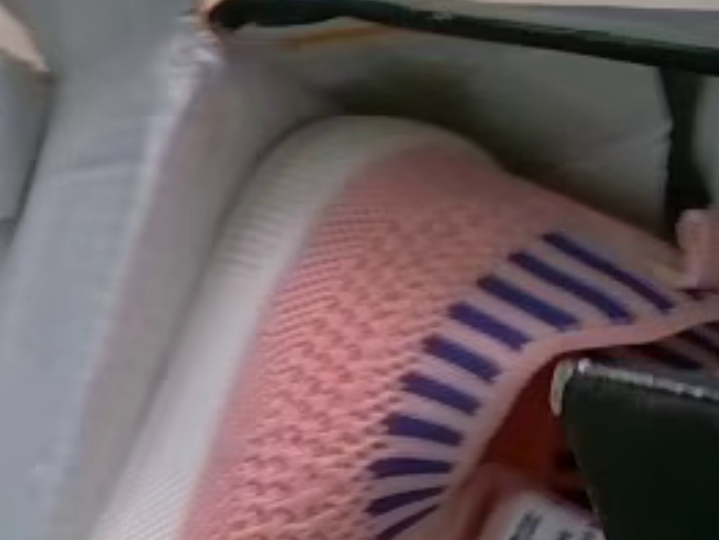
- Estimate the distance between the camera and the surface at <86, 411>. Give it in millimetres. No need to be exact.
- roughly 146 mm
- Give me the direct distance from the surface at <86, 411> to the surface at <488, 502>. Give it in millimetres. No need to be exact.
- roughly 55 mm
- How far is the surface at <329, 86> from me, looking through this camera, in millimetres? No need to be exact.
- roughly 161 mm
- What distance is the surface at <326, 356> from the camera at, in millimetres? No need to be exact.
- roughly 136 mm
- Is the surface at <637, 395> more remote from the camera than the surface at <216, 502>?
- nope
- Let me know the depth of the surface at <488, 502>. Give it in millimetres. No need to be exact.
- roughly 135 mm
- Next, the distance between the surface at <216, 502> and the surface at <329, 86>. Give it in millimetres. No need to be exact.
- roughly 63 mm
